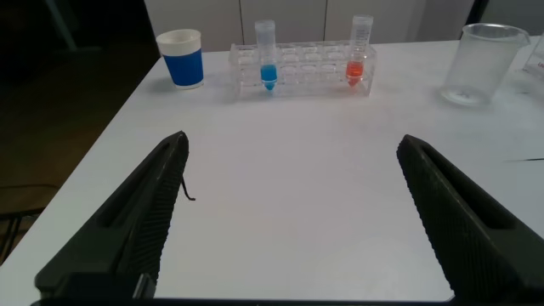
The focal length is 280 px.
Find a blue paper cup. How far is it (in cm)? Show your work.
Location: (178, 42)
Edges: (178, 30), (182, 89)
Apparent size = √((182 - 178)² + (89 - 30)²) = 59 px
Actual size ≈ 10.7 cm
Distance from the camera = focal length · actual size / apparent size = 280 · 10.7 / 59 = 50.8 cm
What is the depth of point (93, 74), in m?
2.479
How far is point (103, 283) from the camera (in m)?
0.060
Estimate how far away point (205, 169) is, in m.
0.356
